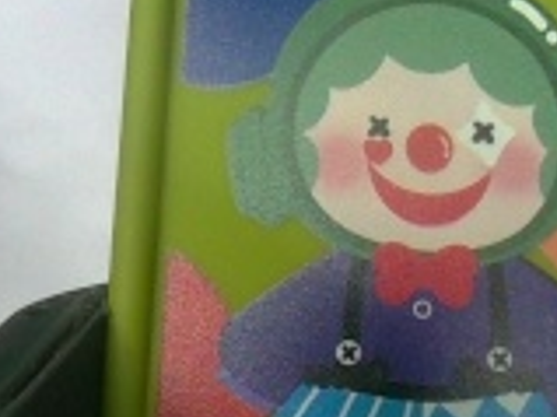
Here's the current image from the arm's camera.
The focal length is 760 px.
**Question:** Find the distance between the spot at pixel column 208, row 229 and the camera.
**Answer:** It's 0.087 meters away.

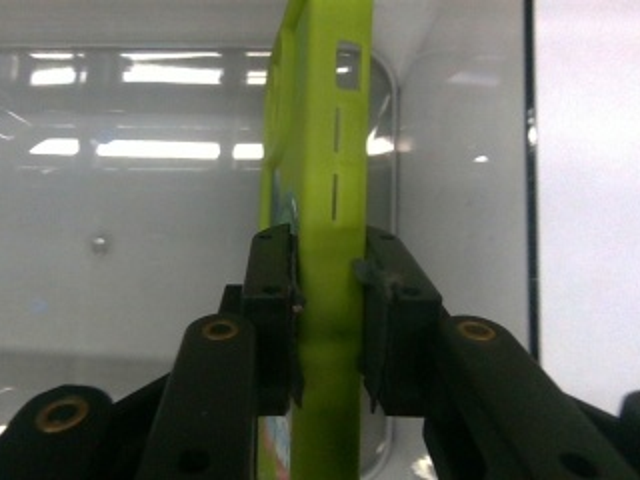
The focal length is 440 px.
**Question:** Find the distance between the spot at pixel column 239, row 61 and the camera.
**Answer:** It's 0.170 meters away.

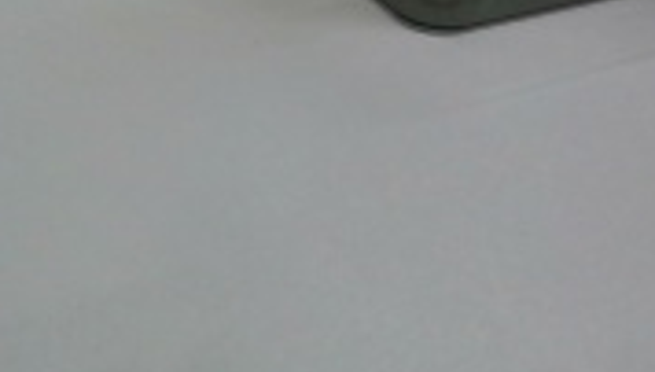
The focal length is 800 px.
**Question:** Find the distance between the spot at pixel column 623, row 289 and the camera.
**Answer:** It's 0.224 meters away.

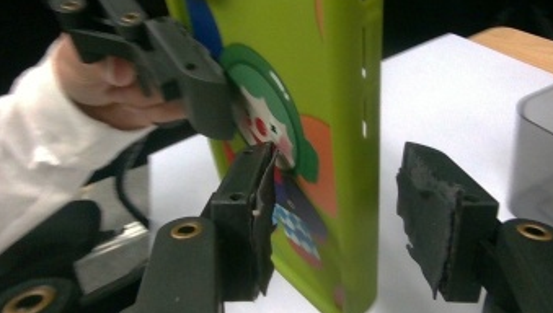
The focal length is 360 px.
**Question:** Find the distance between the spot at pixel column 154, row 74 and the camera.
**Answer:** It's 0.096 meters away.

